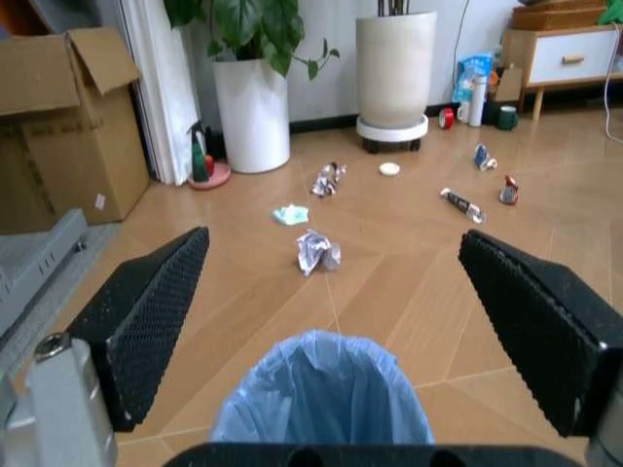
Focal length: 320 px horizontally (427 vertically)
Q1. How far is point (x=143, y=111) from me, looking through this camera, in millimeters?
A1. Approx. 1492 mm

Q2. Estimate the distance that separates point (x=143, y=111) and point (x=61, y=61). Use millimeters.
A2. Approx. 411 mm

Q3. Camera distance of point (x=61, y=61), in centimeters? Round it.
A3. Approx. 109 cm

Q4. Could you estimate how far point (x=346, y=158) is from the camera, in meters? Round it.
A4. Approx. 1.70 m

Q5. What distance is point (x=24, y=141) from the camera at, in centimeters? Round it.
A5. Approx. 117 cm

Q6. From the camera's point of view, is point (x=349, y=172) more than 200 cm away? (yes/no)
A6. No

